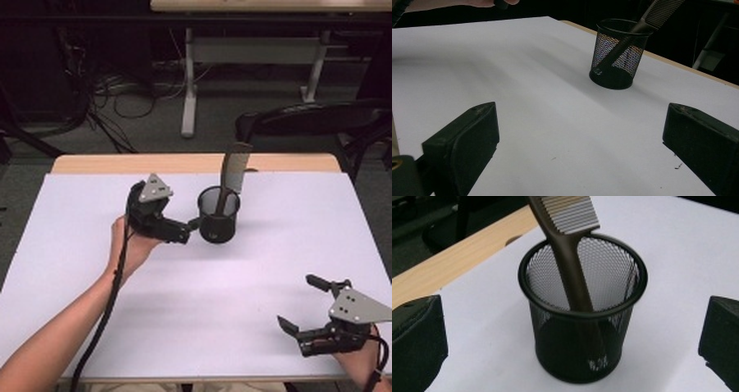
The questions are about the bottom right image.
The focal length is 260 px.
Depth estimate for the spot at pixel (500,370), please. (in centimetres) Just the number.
23.7
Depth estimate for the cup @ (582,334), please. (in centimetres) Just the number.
17.5
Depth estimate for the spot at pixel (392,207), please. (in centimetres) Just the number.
178.7
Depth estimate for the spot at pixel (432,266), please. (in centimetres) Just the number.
38.0
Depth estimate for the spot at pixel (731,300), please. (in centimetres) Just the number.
8.8
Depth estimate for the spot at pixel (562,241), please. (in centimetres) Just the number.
19.4
